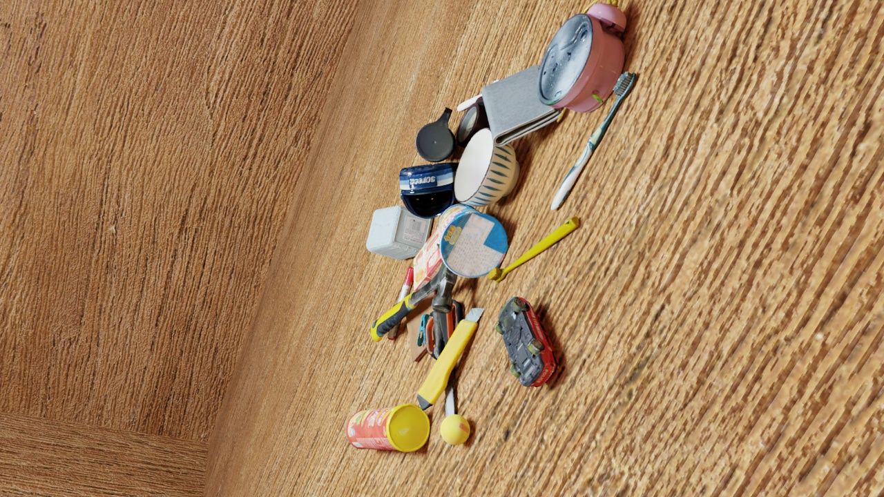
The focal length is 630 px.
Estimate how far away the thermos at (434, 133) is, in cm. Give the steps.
Edges: (445, 107), (445, 159)
True size across the line of sight ≈ 8.9 cm
Apparent size = 159 − 107 = 52 px
Distance from the camera = focal length × true size / apparent size = 630 × 8.9 / 52 = 107.8 cm
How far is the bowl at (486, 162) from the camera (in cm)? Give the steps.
Edges: (486, 128), (486, 206)
True size across the line of sight ≈ 11.6 cm
Apparent size = 206 − 128 = 78 px
Distance from the camera = focal length × true size / apparent size = 630 × 11.6 / 78 = 93.7 cm
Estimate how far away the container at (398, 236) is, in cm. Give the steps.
Edges: (370, 224), (426, 240)
True size across the line of sight ≈ 11.2 cm
Apparent size = √((426 − 370)² + (240 − 224)²) = 58 px
Distance from the camera = focal length × true size / apparent size = 630 × 11.2 / 58 = 121.7 cm
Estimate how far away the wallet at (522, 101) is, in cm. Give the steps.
Edges: (494, 140), (560, 109)
True size across the line of sight ≈ 10.5 cm
Apparent size = √((560 − 494)² + (140 − 109)²) = 73 px
Distance from the camera = focal length × true size / apparent size = 630 × 10.5 / 73 = 90.6 cm
